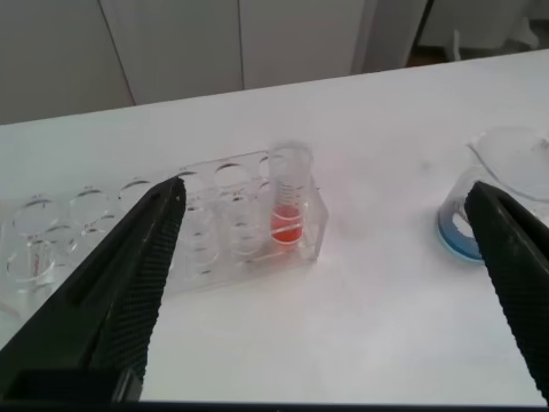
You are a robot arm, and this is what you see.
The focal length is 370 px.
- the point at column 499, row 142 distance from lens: 0.29 meters.
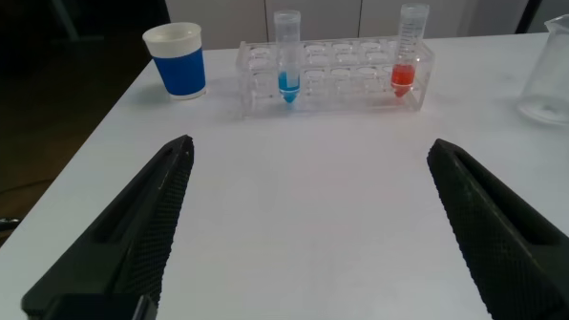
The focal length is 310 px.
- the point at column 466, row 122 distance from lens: 0.38 meters.
